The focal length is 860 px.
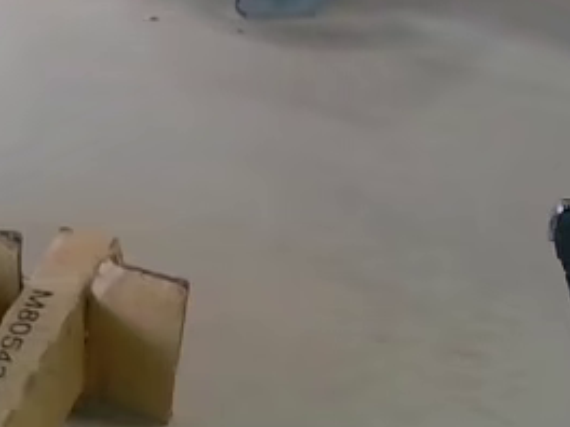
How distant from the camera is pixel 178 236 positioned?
10.62 inches

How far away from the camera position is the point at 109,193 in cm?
28.1

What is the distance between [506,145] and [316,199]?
0.258 ft

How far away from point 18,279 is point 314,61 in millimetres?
181

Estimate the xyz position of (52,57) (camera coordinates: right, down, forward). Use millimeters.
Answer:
(-95, -64, 339)

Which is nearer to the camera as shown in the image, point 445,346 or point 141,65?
point 445,346

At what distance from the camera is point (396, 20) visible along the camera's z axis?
1.249 ft

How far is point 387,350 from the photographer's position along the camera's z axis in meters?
0.246

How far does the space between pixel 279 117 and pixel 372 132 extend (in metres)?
0.035

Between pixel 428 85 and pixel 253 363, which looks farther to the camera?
pixel 428 85

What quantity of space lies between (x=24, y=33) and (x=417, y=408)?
0.741 ft

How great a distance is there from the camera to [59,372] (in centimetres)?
20.2

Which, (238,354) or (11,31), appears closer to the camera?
(238,354)

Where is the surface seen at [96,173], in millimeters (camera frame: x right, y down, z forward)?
(-65, -14, 288)

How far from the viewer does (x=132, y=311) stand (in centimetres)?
20.5

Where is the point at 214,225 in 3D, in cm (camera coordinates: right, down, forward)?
(-2.3, 0.4, 27.6)

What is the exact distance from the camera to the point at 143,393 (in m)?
0.219

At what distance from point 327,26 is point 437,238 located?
13.2cm

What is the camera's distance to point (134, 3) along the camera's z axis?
0.375m

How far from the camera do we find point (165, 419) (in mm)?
222
